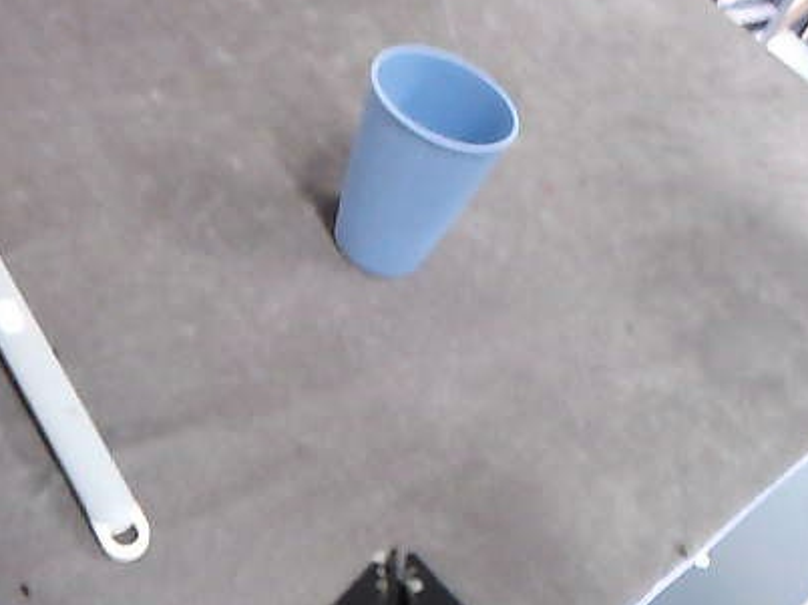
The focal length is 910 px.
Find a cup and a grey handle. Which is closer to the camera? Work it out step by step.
Cup: at (411, 179), depth ≈ 47.5 cm
Grey handle: at (115, 519), depth ≈ 37.3 cm
Depths: 37.3 < 47.5
Closer to the camera: grey handle
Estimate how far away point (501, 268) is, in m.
0.58
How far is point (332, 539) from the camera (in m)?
0.41
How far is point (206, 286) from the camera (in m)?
0.48
